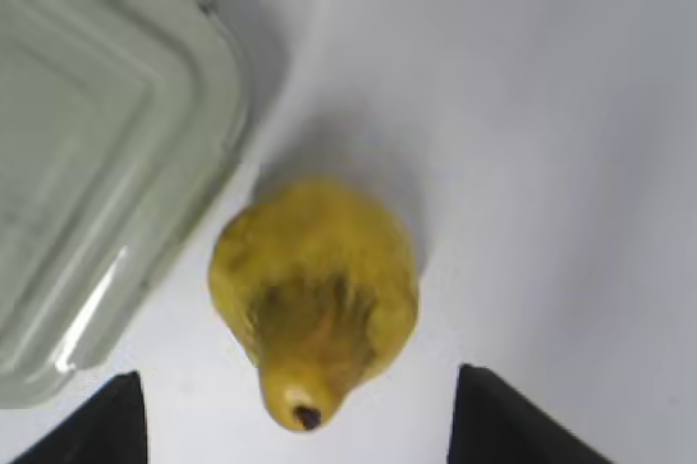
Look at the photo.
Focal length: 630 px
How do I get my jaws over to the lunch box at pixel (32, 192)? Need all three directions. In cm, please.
7.5 cm to the left, then 2.2 cm up, then 8.0 cm forward
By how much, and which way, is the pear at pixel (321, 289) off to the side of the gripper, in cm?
0.8 cm to the right
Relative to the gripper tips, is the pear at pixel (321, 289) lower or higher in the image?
higher
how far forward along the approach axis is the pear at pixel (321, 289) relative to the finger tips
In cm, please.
6.1 cm
